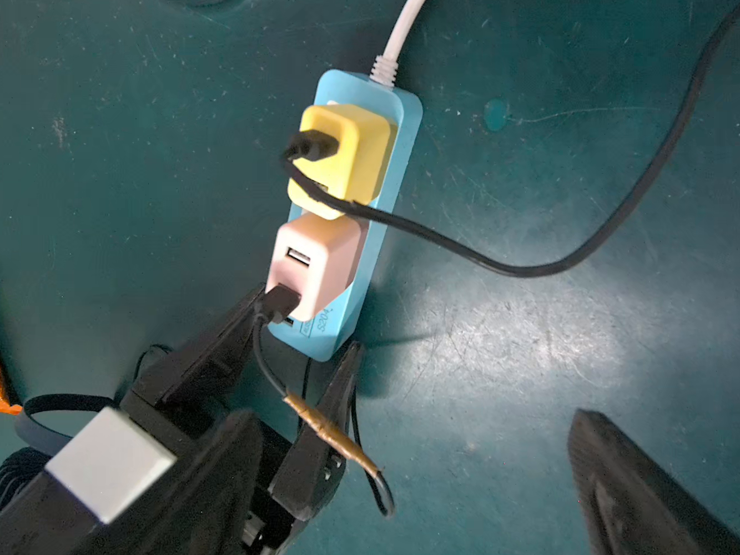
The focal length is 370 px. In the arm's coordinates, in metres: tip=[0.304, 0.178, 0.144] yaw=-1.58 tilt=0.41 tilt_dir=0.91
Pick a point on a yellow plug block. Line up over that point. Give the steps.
Yellow plug block: pixel (347, 173)
Where the gripper would land: (480, 266)
Gap right in the picture ≈ -0.049 m
Gap up in the picture ≈ 0.055 m
Picture right, in the arm's axes = (cos(yaw), sin(yaw)) = (cos(-1.58), sin(-1.58)) = (-0.009, -1.000)
Picture up, in the arm's axes = (-sin(yaw), cos(yaw)) = (1.000, -0.009)
Move = gap right * picture right + gap up * picture up = -0.049 * (-0.009, -1.000) + 0.055 * (1.000, -0.009) = (0.055, 0.049) m
New position = tip + move = (0.304, 0.178) + (0.055, 0.049) = (0.359, 0.227) m
Distance to move = sqrt(0.055^2 + 0.049^2) = 0.074 m
Lined up to begin with (within 0.02 m)? 0.074 >= 0.02, so no
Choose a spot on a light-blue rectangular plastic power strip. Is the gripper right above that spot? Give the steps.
Light-blue rectangular plastic power strip: pixel (318, 335)
Where the gripper would land: (480, 266)
Gap right in the picture ≈ -0.095 m
Gap up in the picture ≈ -0.045 m
Picture right, in the arm's axes = (cos(yaw), sin(yaw)) = (cos(-1.58), sin(-1.58)) = (-0.009, -1.000)
Picture up, in the arm's axes = (-sin(yaw), cos(yaw)) = (1.000, -0.009)
Move = gap right * picture right + gap up * picture up = -0.095 * (-0.009, -1.000) + (-0.045) * (1.000, -0.009) = (-0.044, 0.095) m
New position = tip + move = (0.304, 0.178) + (-0.044, 0.095) = (0.260, 0.273) m
Distance to move = sqrt((-0.044)^2 + 0.095^2) = 0.105 m
Lined up (within 0.02 m)? 0.105 >= 0.02, so no
